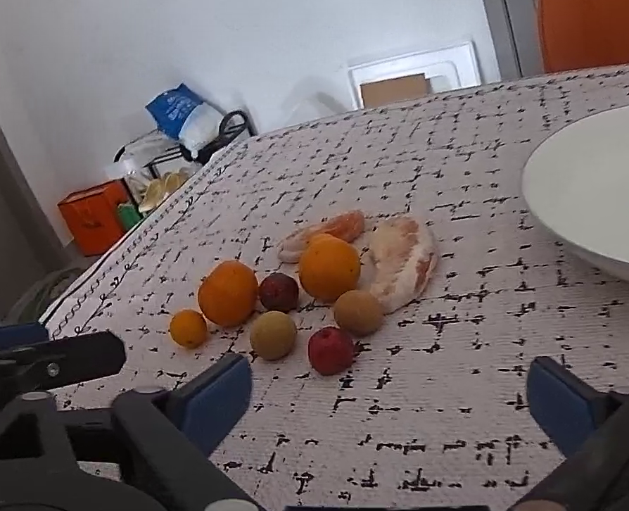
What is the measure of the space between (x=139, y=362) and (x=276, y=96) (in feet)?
5.927

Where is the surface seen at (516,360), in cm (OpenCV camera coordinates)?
(9.4, 5.0, 23.0)

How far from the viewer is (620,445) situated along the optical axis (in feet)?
0.218

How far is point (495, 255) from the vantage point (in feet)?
0.991

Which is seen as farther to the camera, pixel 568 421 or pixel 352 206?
pixel 352 206

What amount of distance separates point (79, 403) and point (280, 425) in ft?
0.526

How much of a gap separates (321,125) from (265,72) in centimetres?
143.8

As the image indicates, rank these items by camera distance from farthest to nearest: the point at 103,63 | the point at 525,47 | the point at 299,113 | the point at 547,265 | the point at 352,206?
the point at 103,63 → the point at 299,113 → the point at 525,47 → the point at 352,206 → the point at 547,265

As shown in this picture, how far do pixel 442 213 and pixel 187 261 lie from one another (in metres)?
0.217

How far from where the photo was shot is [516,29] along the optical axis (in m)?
1.545

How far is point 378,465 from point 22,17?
8.979 ft

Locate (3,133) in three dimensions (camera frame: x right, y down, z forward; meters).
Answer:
(-1.699, -0.624, 2.418)

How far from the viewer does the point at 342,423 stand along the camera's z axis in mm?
240

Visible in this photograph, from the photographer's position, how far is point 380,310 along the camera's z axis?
0.283m

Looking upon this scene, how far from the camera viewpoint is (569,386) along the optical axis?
0.336 ft

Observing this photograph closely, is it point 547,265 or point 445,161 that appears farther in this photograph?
point 445,161

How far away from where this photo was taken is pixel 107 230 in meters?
2.522

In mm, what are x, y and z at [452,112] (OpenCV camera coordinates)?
(142, -150, 525)

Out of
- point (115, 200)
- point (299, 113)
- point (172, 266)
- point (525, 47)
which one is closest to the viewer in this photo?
point (172, 266)

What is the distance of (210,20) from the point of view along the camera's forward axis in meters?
1.896

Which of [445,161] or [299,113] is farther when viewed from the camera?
[299,113]

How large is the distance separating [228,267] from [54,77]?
8.069 feet

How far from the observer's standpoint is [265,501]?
215 millimetres
